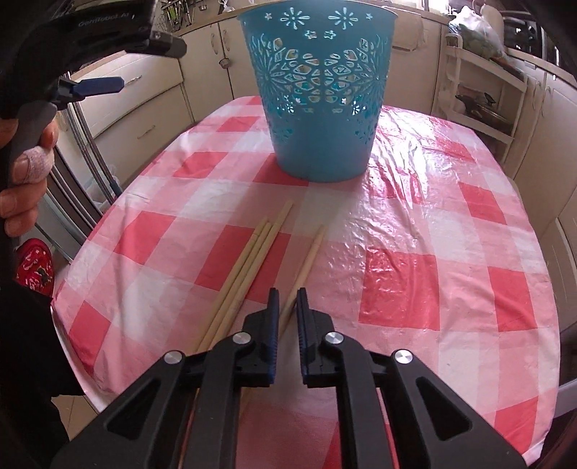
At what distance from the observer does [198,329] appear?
12.1 cm

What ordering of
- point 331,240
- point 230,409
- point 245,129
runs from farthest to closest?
point 245,129 > point 331,240 > point 230,409

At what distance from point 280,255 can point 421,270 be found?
10.0 cm

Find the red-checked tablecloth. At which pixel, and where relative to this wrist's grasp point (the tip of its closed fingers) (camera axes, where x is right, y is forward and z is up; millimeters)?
[415, 231], offset (98, 24, 45)

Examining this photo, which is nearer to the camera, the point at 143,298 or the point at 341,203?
the point at 143,298

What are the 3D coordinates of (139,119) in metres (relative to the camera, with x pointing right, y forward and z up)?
(-0.822, 0.875, 0.674)

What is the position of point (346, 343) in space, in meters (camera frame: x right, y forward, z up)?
(0.022, 0.074, -0.038)

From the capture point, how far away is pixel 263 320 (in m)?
0.09

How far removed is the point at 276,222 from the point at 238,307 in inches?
2.82

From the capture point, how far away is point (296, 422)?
85 mm

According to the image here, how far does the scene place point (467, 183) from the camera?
7.31 inches

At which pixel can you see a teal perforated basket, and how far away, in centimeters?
[317,90], 12.6 centimeters

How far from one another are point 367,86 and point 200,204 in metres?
0.17

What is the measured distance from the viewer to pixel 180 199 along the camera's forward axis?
0.667ft

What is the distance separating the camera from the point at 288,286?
137mm

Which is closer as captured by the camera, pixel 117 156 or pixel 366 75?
pixel 366 75

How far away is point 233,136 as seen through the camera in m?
0.28

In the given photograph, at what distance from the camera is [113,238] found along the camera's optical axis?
0.582 ft

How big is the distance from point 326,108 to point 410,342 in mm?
163
